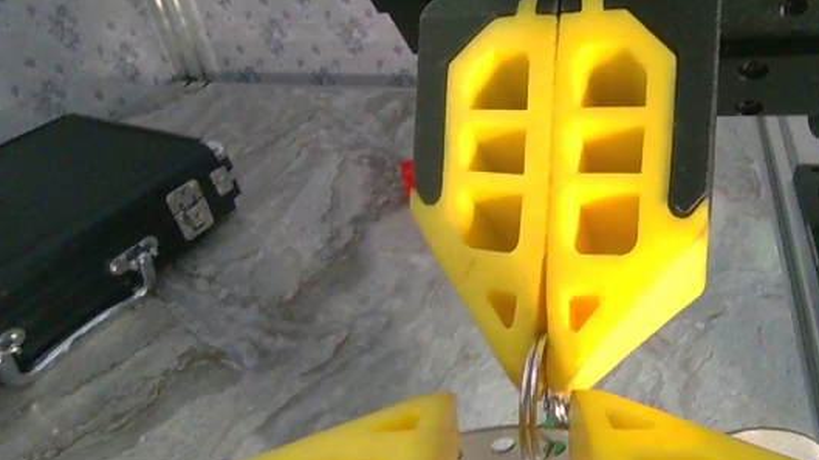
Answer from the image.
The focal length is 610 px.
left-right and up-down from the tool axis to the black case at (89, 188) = 29.9 cm to the left / 10.7 cm down
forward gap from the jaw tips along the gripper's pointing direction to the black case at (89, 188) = 31.8 cm
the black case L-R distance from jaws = 29.9 cm to the left
